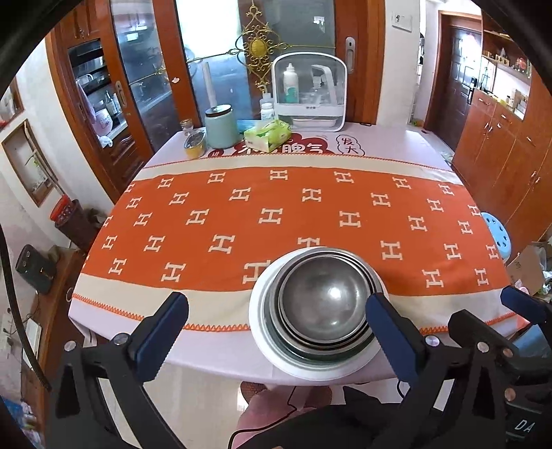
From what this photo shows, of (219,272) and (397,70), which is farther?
(397,70)

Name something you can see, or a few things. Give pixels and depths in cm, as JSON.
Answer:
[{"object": "tissue pack", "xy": [267, 133], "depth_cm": 59.6}, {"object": "orange cloth", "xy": [276, 214], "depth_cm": 45.8}, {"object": "white plate", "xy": [262, 332], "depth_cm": 28.9}, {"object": "table", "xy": [207, 349], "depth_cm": 29.2}, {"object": "green canister", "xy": [221, 126], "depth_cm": 60.4}, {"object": "white rack", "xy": [309, 92], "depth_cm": 61.2}]

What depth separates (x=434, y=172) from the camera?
53.4cm

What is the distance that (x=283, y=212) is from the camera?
460 millimetres

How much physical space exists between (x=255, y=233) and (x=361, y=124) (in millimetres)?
680

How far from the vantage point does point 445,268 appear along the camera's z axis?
336 millimetres

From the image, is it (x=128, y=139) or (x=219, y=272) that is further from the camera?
(x=128, y=139)

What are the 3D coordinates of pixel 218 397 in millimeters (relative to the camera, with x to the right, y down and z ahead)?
(-267, 776, 773)

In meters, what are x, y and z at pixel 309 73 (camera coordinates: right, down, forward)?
(0.119, -0.543, 0.564)

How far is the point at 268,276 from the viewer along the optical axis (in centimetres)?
34.7

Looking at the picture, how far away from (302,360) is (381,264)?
227mm

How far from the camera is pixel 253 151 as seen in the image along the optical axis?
2.101 feet

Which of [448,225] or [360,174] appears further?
[360,174]

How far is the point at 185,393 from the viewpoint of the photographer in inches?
30.42

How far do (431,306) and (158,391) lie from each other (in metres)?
1.228

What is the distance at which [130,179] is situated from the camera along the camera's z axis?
1.357 meters

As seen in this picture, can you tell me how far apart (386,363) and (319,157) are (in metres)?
0.547

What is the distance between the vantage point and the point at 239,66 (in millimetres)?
636
